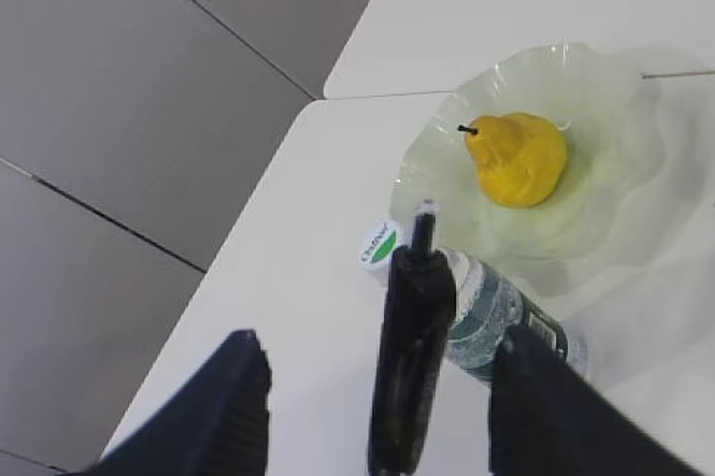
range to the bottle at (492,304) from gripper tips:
0.29 meters.
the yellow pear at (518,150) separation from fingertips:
0.43 meters.
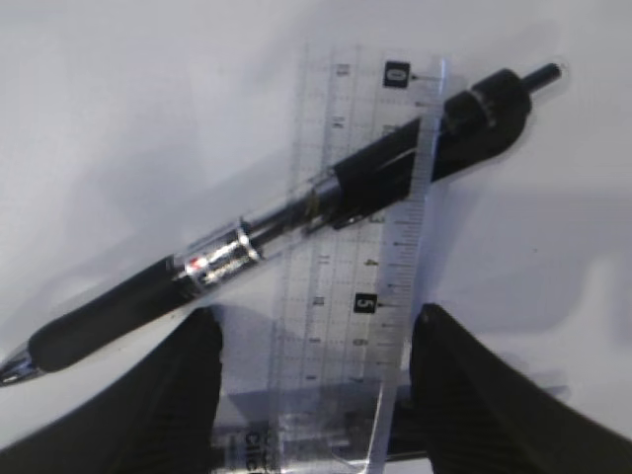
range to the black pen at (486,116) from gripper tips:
0.06 meters.
